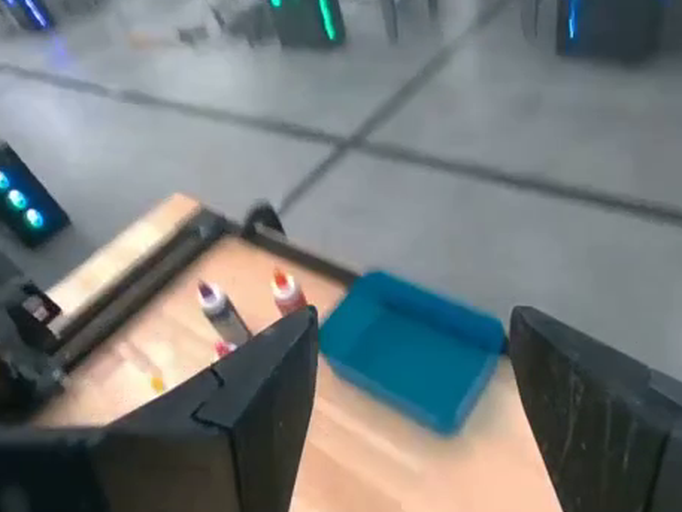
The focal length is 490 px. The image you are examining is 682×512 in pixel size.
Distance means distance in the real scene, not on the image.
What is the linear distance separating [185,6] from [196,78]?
1.211 m

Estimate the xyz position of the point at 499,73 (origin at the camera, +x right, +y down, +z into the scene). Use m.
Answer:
(0.855, -0.983, 2.532)

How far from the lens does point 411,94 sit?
8.448 ft

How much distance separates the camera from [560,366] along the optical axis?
0.079 metres

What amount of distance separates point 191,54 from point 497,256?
288.5 cm

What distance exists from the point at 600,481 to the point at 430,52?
3136mm

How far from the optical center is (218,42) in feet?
11.891

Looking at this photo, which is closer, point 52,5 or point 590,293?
point 590,293

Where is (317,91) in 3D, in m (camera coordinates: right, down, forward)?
(-0.134, -0.958, 2.826)

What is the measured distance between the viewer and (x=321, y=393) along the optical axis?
561 mm

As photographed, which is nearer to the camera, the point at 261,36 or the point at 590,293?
the point at 590,293

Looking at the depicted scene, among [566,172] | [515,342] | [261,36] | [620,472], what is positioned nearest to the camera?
[620,472]

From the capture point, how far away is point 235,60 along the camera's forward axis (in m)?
3.383

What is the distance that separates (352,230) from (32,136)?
2441 millimetres

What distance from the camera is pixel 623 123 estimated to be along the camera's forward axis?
2007mm

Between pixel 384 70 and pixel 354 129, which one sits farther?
pixel 384 70

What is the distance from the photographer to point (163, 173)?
250.6 centimetres

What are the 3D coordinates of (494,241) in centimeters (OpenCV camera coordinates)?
(55.8, -5.4, 170.9)

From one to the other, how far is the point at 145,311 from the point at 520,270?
4.077ft

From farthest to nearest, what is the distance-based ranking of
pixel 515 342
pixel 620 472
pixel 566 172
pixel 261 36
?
pixel 261 36 > pixel 566 172 > pixel 515 342 > pixel 620 472

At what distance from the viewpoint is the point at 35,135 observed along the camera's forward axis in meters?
3.177

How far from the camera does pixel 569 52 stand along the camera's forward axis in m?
2.522

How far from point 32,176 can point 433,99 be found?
192.7 cm
